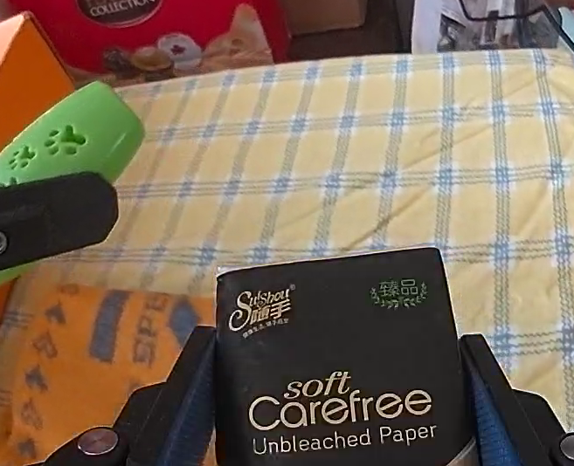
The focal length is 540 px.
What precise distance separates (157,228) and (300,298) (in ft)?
0.650

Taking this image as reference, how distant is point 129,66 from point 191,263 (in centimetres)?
46.3

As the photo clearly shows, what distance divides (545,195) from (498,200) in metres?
0.024

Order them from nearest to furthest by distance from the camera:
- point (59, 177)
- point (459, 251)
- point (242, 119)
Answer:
point (59, 177) < point (459, 251) < point (242, 119)

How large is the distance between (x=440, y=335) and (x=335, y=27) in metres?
0.635

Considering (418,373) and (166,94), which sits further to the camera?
(166,94)

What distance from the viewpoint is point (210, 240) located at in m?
0.279

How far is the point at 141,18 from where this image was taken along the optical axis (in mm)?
584

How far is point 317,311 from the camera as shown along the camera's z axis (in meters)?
0.110

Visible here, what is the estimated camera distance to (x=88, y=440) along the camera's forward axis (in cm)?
8.1

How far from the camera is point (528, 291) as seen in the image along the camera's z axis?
21.3 cm

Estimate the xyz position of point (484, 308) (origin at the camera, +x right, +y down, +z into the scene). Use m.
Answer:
(0.083, 0.033, 0.216)

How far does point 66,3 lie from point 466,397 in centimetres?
64.5

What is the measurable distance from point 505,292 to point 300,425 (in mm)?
150

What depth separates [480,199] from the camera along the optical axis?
24.9cm

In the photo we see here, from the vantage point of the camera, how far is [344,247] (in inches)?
9.99

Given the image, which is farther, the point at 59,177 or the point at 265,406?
the point at 59,177

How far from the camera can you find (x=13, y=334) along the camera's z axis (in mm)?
277

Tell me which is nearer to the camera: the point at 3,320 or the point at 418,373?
the point at 418,373

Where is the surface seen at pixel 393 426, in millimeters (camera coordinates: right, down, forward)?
(19, 36, 94)

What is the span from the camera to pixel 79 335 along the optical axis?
0.231 meters

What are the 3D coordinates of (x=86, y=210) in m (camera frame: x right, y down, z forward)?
(-0.050, -0.005, 0.127)

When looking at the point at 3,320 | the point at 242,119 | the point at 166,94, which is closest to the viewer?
the point at 3,320
